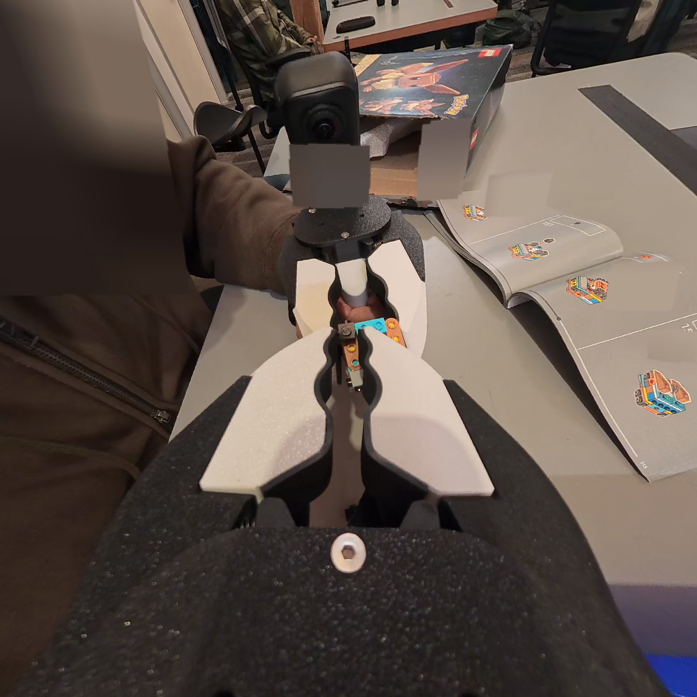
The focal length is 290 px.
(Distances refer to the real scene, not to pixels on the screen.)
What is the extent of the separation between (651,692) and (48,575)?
27.9 cm

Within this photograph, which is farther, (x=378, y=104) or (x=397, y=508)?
(x=378, y=104)

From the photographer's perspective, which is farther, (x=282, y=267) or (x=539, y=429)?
(x=539, y=429)

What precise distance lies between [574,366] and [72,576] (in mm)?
402

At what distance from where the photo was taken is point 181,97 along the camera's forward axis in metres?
2.59

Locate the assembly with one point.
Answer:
[377,325]

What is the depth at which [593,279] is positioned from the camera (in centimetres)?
25.4

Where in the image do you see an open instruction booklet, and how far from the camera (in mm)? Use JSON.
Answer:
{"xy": [565, 301], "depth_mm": 244}

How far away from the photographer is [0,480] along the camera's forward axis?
0.16 m

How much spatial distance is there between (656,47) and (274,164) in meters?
2.10

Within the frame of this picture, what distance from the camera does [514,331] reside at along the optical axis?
0.914 ft

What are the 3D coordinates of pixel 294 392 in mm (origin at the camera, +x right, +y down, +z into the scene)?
(-16, 14, 89)

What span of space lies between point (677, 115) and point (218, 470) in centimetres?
72.0

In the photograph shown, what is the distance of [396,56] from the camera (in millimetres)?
531

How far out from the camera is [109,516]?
21.9cm

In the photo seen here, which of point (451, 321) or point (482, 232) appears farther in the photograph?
point (482, 232)

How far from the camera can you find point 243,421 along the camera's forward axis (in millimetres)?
79

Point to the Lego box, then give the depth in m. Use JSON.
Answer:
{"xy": [433, 86], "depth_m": 0.433}

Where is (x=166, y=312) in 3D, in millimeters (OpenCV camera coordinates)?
(-184, -37, 296)

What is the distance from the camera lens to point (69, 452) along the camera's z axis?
7.80 inches
